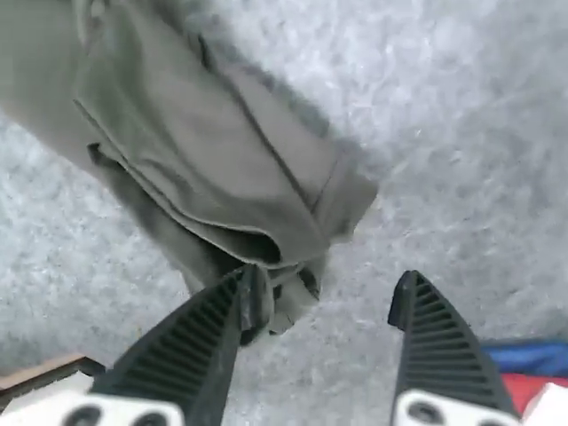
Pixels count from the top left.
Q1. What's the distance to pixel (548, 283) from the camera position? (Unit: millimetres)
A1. About 232 mm.

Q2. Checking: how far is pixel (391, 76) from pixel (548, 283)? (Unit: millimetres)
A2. It comes to 152 mm.

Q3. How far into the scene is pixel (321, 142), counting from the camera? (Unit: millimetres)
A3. The depth is 187 mm.

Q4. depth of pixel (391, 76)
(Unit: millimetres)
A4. Pixel (391, 76) sits about 187 mm away.

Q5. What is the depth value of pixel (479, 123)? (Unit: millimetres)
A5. About 198 mm from the camera.

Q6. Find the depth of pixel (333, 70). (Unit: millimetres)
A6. 185 mm or so.

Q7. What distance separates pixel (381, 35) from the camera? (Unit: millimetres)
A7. Roughly 181 mm from the viewpoint.

